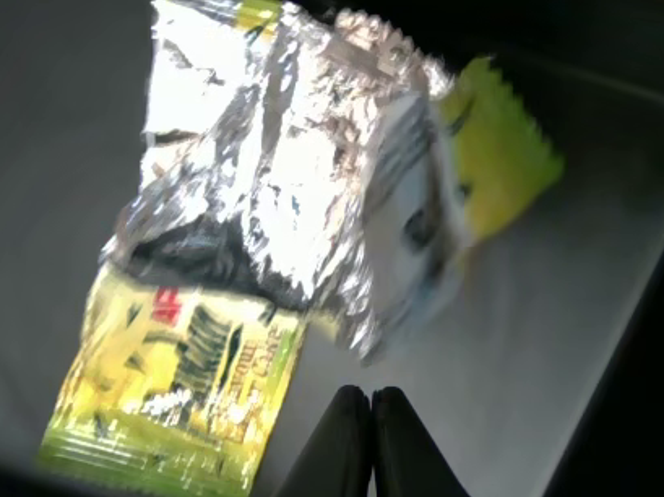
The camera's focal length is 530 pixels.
<question>Tell me the gap between the fingertips and the silver wrapper at [271, 98].</question>
<answer>approx. 0.061 m</answer>
